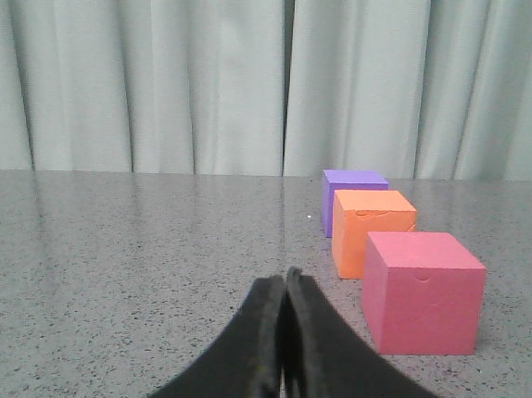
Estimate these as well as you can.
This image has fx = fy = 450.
How far should the jaws open to grab the pink cube seen at <424, 281>? Just about 7.9 centimeters.
